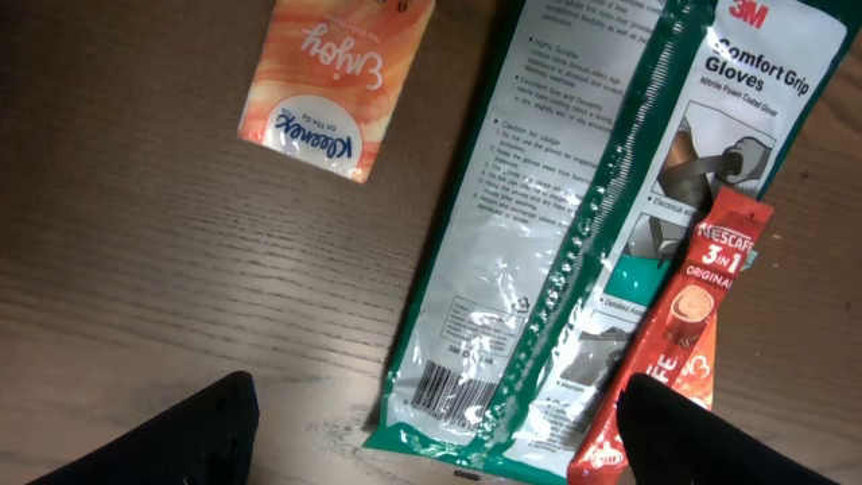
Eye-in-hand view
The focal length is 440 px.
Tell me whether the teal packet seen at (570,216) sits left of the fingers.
no

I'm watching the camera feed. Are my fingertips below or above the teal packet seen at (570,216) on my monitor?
below

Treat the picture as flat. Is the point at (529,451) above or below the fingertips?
below

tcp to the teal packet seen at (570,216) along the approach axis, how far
0.102 meters

